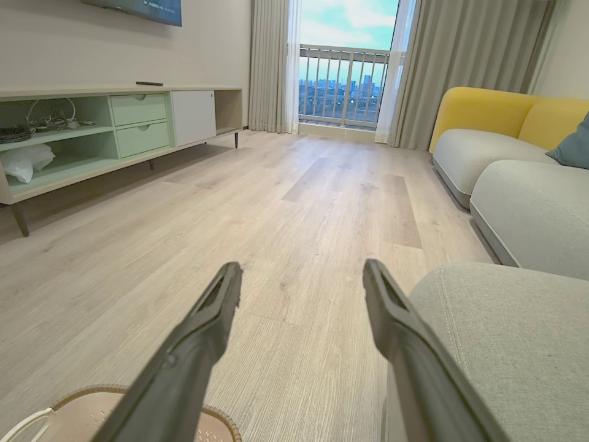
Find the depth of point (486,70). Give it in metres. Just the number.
3.11
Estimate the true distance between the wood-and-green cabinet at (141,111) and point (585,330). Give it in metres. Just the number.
1.76
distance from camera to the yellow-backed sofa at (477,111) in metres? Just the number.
2.45
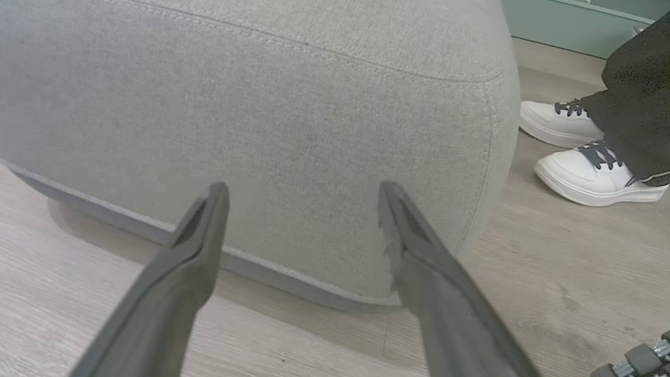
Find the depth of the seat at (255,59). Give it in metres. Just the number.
0.26
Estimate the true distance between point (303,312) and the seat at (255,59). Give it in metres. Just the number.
0.33
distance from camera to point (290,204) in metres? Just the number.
0.32
